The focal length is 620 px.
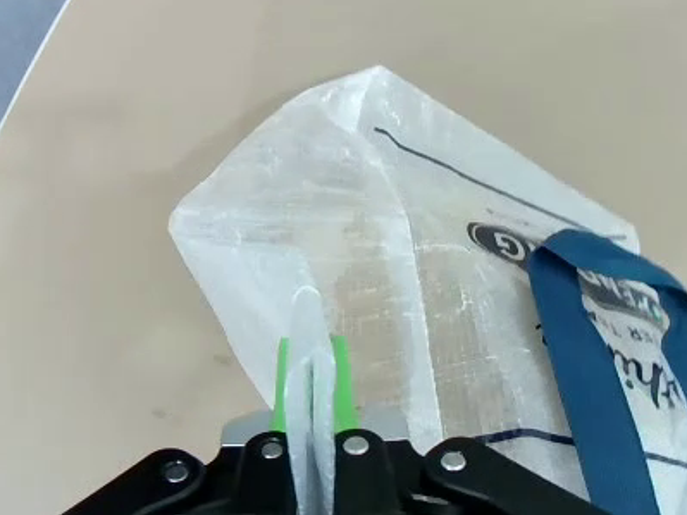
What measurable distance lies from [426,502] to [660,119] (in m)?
0.42

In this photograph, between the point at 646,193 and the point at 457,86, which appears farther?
the point at 646,193

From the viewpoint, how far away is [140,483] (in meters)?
0.10

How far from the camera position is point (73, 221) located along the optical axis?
13.82 inches

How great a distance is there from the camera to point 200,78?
1.130ft

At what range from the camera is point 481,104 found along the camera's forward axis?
1.271 ft

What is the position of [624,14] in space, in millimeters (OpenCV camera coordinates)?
(203, -170, 393)

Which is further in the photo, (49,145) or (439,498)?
(49,145)

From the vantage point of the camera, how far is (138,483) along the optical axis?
0.10m

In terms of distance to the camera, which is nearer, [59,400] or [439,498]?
[439,498]

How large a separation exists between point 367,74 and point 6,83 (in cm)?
104.7

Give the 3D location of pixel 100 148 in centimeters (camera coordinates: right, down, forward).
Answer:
(-14.2, -6.2, 34.3)

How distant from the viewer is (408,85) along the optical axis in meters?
0.36

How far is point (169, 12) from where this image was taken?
0.33m

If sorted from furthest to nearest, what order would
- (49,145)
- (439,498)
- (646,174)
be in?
(646,174)
(49,145)
(439,498)

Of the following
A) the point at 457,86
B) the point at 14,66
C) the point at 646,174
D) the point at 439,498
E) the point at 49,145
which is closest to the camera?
the point at 439,498

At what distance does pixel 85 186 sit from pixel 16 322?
4.02 inches

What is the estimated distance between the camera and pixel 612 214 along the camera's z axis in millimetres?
415

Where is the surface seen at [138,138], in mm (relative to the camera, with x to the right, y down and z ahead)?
(-120, -68, 346)

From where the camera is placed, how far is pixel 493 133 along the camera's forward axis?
394mm

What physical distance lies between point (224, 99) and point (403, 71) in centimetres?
11.1

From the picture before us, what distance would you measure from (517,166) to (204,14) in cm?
21.2

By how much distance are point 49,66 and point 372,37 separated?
0.19m
